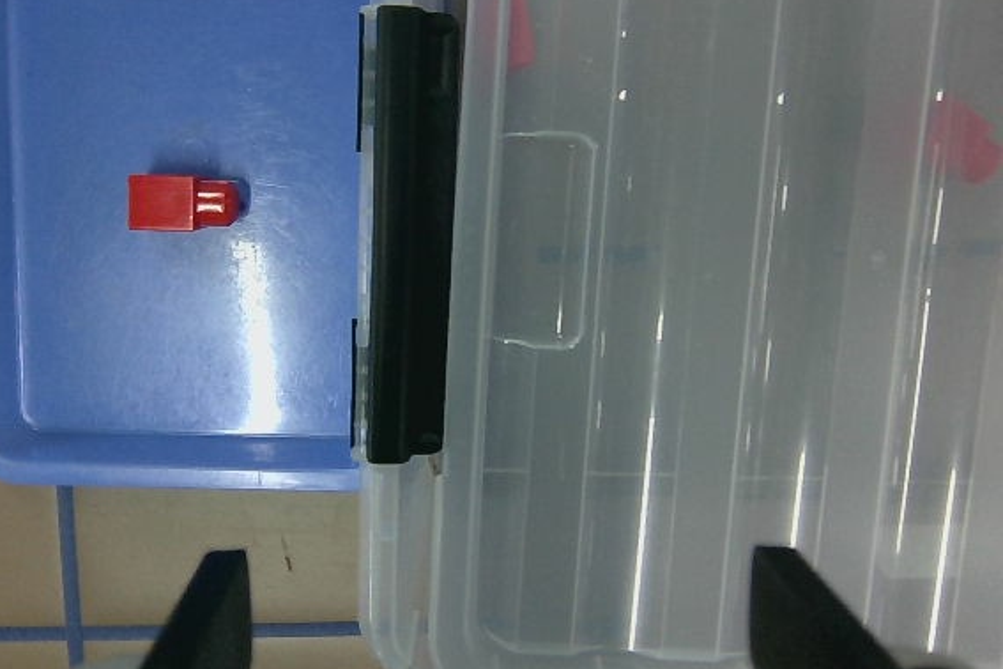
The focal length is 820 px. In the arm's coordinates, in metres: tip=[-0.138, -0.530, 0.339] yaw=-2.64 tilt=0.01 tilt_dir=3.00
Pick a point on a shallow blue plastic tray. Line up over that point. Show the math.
Shallow blue plastic tray: at (128, 36)
Spot straight below the gripper: (457, 295)
Error right in the picture ≈ -0.189 m
Error up in the picture ≈ 0.154 m
Picture right, in the arm's axes = (cos(yaw), sin(yaw)) = (cos(-2.64), sin(-2.64)) = (-0.877, -0.481)
Picture up, in the arm's axes = (-sin(yaw), cos(yaw)) = (0.481, -0.877)
Move = error right × picture right + error up × picture up = -0.189 × (-0.877, -0.481) + 0.154 × (0.481, -0.877) = (0.240, -0.044) m
Target = tip + move = (-0.138, -0.530) + (0.240, -0.044) = (0.102, -0.574) m
Length of the move = √(0.240² + (-0.044)²) = 0.244 m
Already lined up (within 0.02 m)? 0.244 ≥ 0.02, so no
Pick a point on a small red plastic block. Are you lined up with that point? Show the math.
Small red plastic block: at (167, 204)
Spot straight below the gripper: (457, 295)
Error right in the picture ≈ -0.160 m
Error up in the picture ≈ 0.057 m
Picture right, in the arm's axes = (cos(yaw), sin(yaw)) = (cos(-2.64), sin(-2.64)) = (-0.877, -0.481)
Picture up, in the arm's axes = (-sin(yaw), cos(yaw)) = (0.481, -0.877)
Move = error right × picture right + error up × picture up = -0.160 × (-0.877, -0.481) + 0.057 × (0.481, -0.877) = (0.168, 0.027) m
Target = tip + move = (-0.138, -0.530) + (0.168, 0.027) = (0.030, -0.503) m
Length of the move = √(0.168² + 0.027²) = 0.170 m
Lined up (within 0.02 m)? 0.170 ≥ 0.02, so no
